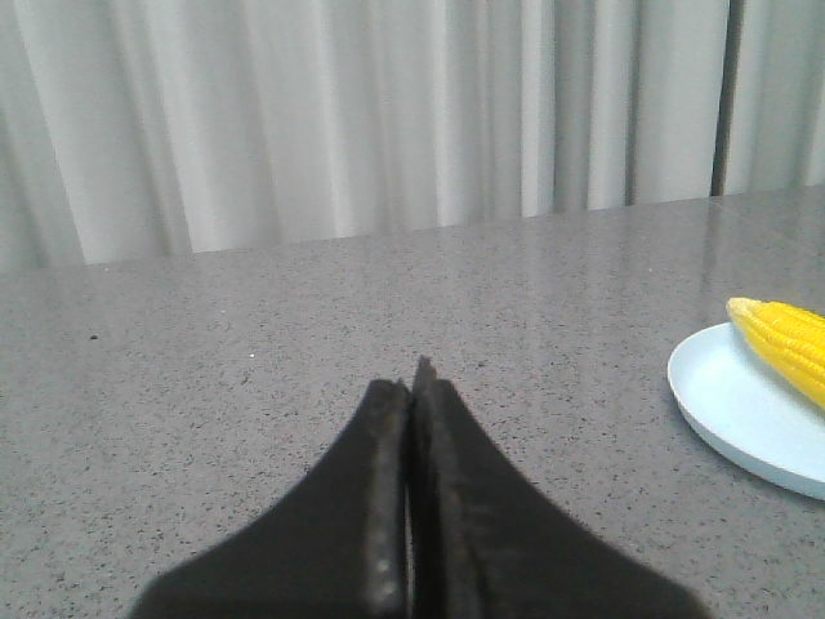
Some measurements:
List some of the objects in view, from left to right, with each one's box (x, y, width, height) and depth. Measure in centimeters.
white curtain: [0, 0, 825, 271]; 72.5 cm
light blue plate: [668, 322, 157, 178]; 40.7 cm
yellow corn cob: [727, 298, 98, 111]; 39.8 cm

